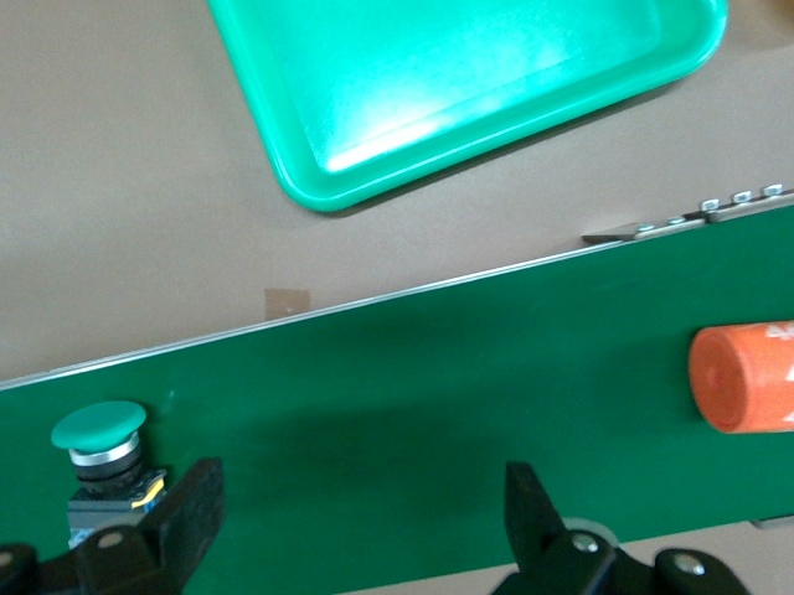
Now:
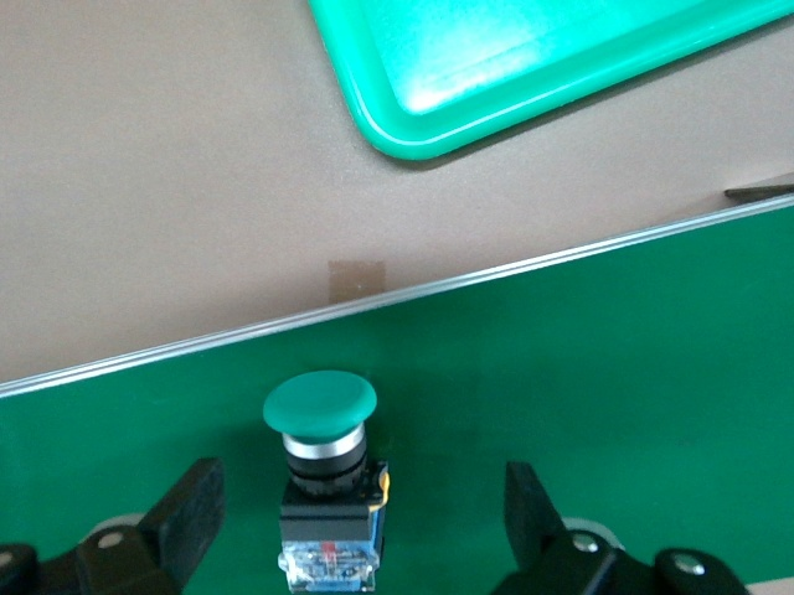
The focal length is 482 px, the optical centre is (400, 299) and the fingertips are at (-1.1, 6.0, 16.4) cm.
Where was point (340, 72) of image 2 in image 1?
[266, 143]
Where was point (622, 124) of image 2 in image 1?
[495, 183]
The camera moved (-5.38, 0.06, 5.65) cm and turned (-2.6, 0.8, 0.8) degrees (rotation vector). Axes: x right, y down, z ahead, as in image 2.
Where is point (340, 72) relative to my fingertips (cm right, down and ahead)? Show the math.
Match in image 1: (266, 143)
Lens distortion: small
Without the rotation = (266, 143) rotated by (2.6, -0.8, -0.8) degrees = (254, 120)
Disparity in x = 254 - 340 = -86 px
Pixels from centre = 254 - 400 = -146 px
Depth = (focal length · move right - pixels from centre · move ahead) / disparity = (482 · (-5.38) - (-146) · 5.65) / (-86) = (-2593.16 - (-824.9)) / (-86) = -1768.26 / (-86) = 20.6 cm
Right of the camera ≈ -2.6 cm
Down from the camera ≈ -9.8 cm
From the fingertips = (right, down, depth) - fingertips = (-2.6, -9.8, 20.6) - (-1.1, 6.0, 16.4) = (-1.5, -15.8, 4.2) cm
Between the fingers? no
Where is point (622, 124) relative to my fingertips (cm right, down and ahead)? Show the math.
Match in image 1: (495, 183)
Lens distortion: small
Without the rotation = (495, 183) rotated by (2.6, -0.8, -0.8) degrees = (487, 159)
Disparity in x = 487 - 622 = -135 px
Pixels from centre = 487 - 400 = 87 px
Depth = (focal length · move right - pixels from centre · move ahead) / disparity = (482 · (-5.38) - 87 · 5.65) / (-135) = (-2593.16 - 491.55) / (-135) = -3084.71 / (-135) = 22.8 cm
Right of the camera ≈ 10.6 cm
Down from the camera ≈ -8.4 cm
From the fingertips = (right, down, depth) - fingertips = (10.6, -8.4, 22.8) - (-1.1, 6.0, 16.4) = (11.7, -14.4, 6.4) cm
Between the fingers? no
